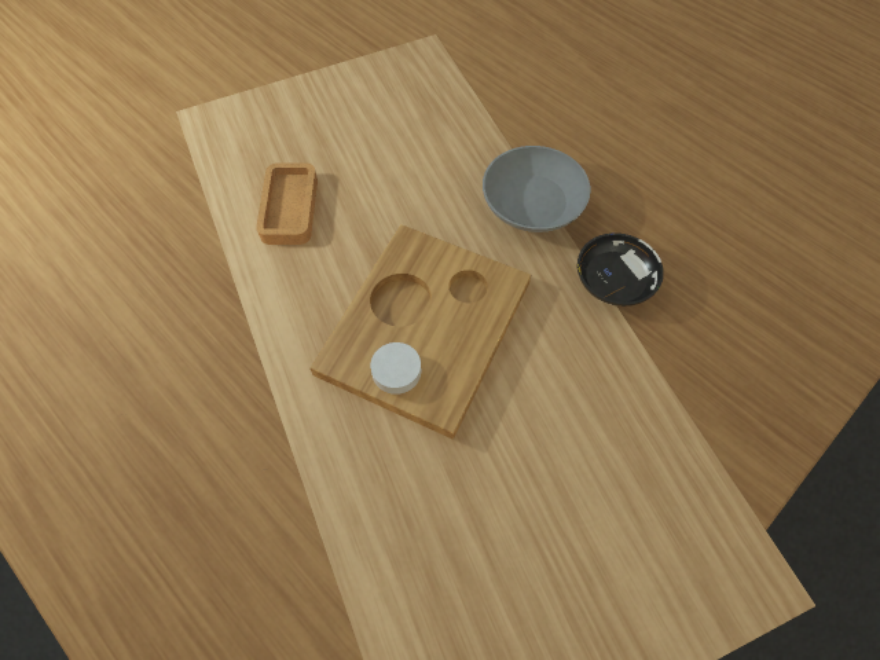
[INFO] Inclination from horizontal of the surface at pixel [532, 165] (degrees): 41°
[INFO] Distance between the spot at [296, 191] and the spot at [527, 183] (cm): 20.8 cm
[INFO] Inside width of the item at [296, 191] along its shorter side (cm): 3.3 cm
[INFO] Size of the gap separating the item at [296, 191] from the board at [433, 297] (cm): 6.9 cm
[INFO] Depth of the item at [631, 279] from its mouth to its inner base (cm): 1.3 cm
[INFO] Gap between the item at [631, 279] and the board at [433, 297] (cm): 3.8 cm
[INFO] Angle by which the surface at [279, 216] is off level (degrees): 0°
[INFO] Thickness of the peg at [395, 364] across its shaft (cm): 3.7 cm
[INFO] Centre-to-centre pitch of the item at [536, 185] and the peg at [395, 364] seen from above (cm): 20.6 cm
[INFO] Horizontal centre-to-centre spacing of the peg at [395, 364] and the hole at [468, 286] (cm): 9.3 cm
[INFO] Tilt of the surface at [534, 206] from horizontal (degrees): 0°
